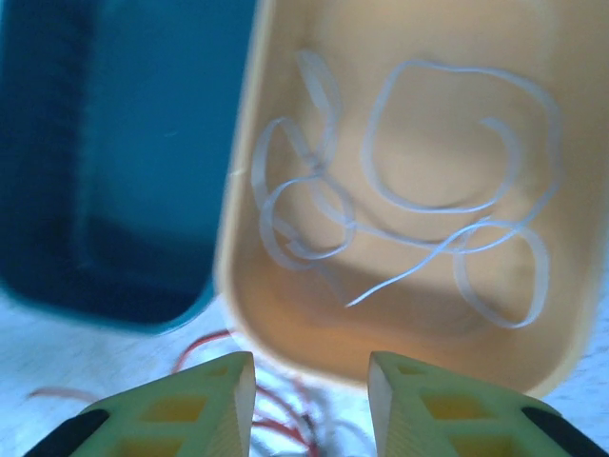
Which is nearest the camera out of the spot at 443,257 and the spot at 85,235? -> the spot at 443,257
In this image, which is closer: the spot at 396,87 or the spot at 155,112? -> the spot at 396,87
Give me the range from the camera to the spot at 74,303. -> 21 cm
